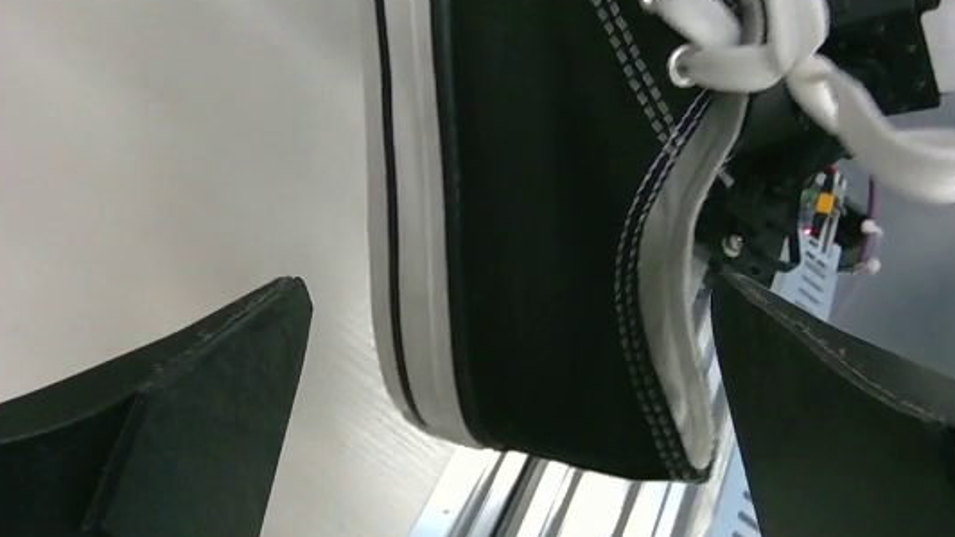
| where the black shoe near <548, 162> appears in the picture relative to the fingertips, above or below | above |
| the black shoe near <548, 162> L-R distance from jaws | 1 cm to the right |
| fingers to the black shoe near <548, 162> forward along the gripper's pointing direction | 3 cm |
